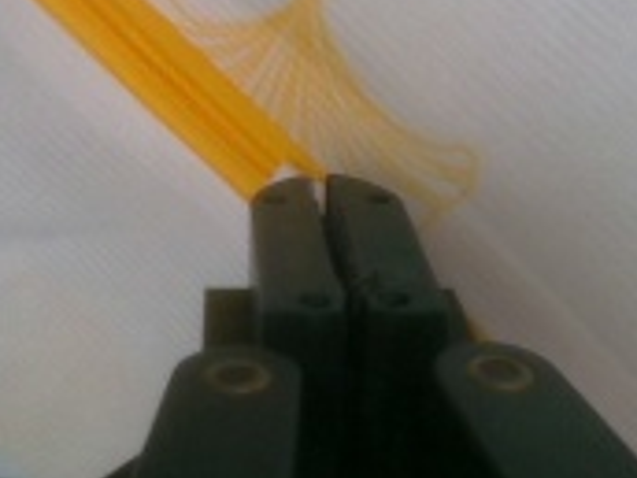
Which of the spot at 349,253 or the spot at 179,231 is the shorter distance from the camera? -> the spot at 349,253
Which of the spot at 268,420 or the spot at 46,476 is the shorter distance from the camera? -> the spot at 268,420
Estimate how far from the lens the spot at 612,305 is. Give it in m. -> ~0.124 meters
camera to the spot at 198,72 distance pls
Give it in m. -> ~0.116 meters
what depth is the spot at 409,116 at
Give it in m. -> ~0.126 meters
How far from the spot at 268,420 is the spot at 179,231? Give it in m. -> ~0.053 meters
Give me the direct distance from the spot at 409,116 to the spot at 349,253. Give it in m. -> ~0.046 meters
